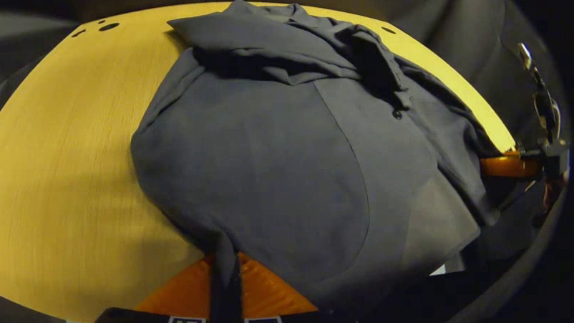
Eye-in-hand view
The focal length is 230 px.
**Which object, the dark grey button shirt at (291, 137) or the point at (179, 163), has more distance to the camera?**
The dark grey button shirt at (291, 137).

**Which object, the point at (39, 80) or the yellow wooden table at (56, 180), has more distance to the camera?**
The point at (39, 80).

**Which object, the point at (94, 92) or the point at (216, 286), has more distance to the camera?**
The point at (94, 92).

